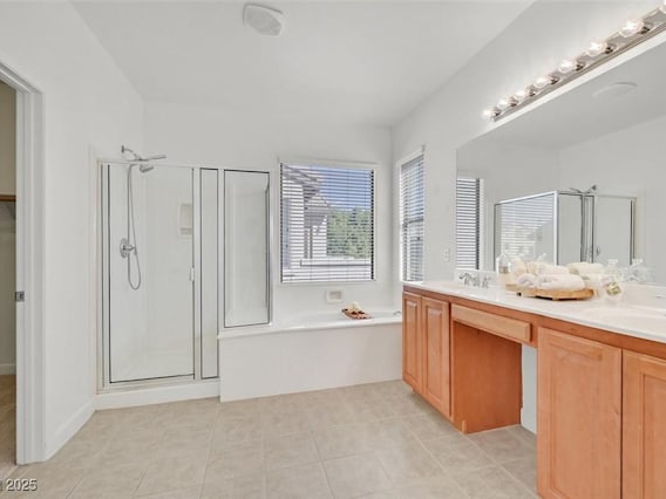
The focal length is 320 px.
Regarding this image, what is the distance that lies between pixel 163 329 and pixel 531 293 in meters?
2.93

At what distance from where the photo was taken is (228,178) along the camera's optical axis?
301 centimetres

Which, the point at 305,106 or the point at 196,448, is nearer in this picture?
the point at 196,448

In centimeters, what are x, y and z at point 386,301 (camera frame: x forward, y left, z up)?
(401, -67, -65)

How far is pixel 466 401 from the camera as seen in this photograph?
78.9 inches

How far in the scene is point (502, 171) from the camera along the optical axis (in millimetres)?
2227

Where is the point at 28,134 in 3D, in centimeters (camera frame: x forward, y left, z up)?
(184, 166, 63)

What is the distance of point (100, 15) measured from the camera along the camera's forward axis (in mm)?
2163

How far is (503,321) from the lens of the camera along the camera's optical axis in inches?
62.5

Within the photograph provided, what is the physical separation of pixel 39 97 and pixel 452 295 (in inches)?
104

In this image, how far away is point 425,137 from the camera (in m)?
3.20

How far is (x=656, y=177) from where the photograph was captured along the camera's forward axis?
4.50 ft

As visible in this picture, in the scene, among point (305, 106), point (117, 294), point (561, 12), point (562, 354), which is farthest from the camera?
point (305, 106)

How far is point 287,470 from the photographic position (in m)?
1.72

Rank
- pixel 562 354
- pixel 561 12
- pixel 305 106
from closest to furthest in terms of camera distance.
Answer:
pixel 562 354, pixel 561 12, pixel 305 106

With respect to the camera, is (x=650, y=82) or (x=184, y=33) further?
(x=184, y=33)

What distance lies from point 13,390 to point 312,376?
2.40 m

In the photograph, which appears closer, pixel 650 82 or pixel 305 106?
pixel 650 82

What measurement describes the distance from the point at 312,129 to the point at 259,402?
9.48 ft

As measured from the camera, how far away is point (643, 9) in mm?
1365

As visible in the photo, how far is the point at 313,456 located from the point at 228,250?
185cm

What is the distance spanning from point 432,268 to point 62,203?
283 cm

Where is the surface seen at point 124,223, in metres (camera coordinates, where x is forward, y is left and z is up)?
(2.90, 1.81, 0.23)
